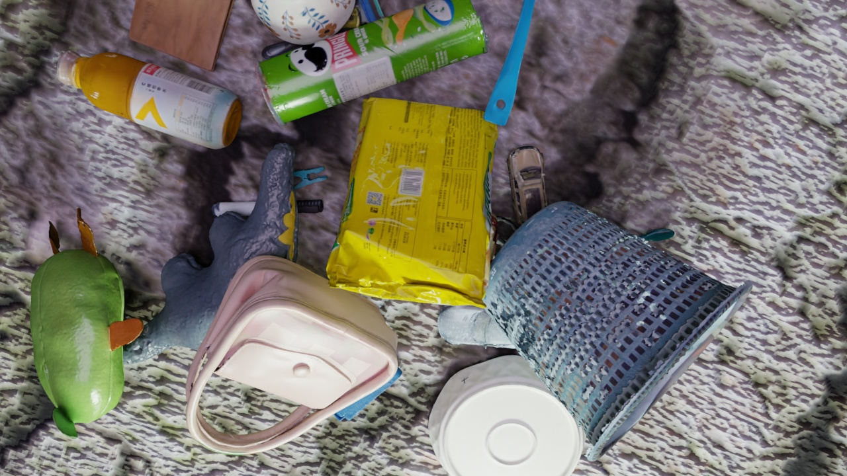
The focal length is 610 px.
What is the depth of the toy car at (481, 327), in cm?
74.4
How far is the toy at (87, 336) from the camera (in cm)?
68.8
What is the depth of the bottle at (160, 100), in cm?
66.3
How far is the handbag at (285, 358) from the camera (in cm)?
67.1
